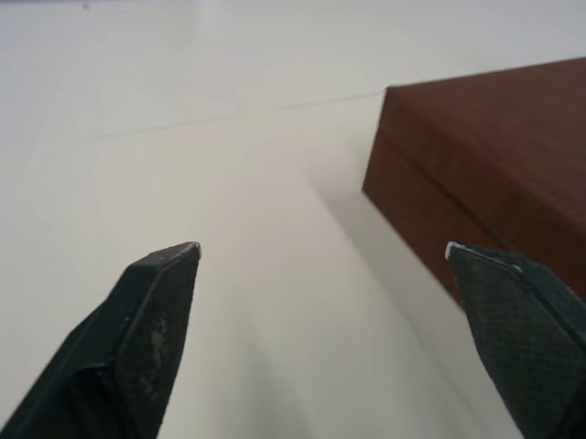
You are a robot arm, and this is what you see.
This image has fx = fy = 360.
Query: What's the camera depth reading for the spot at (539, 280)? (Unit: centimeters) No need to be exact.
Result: 7
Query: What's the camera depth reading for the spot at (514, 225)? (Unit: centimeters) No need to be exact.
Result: 15
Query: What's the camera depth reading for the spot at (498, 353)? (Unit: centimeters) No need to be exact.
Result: 8
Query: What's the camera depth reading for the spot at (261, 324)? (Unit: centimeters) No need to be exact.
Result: 18
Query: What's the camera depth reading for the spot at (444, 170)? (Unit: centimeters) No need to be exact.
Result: 19
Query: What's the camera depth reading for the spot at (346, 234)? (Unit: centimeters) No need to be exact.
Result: 24
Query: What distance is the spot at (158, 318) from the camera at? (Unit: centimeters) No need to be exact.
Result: 7
